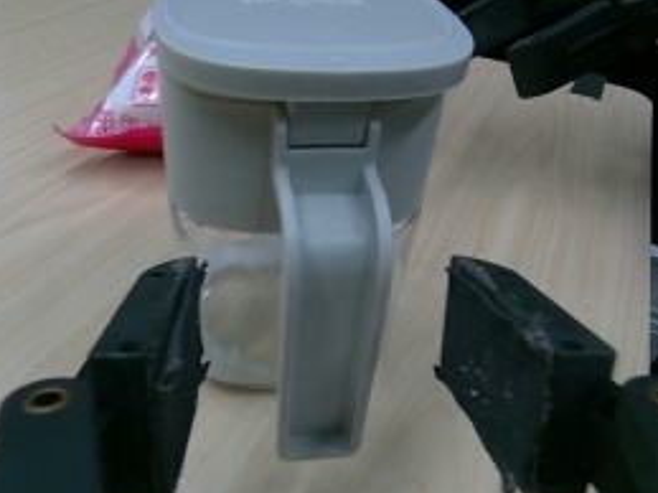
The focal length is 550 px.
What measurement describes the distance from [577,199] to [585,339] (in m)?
0.27

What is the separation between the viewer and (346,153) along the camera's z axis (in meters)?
0.12

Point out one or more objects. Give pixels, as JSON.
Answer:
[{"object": "grey lid", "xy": [313, 29]}]

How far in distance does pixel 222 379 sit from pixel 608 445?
0.13 metres

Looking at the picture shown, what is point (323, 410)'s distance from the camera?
13.2 centimetres

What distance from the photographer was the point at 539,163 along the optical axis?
0.35 meters

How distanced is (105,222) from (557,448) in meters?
0.22

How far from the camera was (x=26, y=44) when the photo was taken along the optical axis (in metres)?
0.41

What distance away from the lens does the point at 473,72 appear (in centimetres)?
47.1

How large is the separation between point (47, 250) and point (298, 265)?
0.529ft

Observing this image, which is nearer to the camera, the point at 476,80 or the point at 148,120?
the point at 148,120

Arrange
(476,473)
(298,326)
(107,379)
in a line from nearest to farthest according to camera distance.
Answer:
(107,379)
(298,326)
(476,473)

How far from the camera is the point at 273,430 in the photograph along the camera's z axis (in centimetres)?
17.3

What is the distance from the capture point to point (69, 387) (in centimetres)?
6.3

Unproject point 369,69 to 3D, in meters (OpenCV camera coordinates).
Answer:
(0.008, -0.036, 0.113)

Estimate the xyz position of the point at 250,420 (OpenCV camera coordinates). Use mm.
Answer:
(-25, 56, 174)

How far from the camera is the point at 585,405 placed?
7.5 centimetres

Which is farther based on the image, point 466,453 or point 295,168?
point 466,453
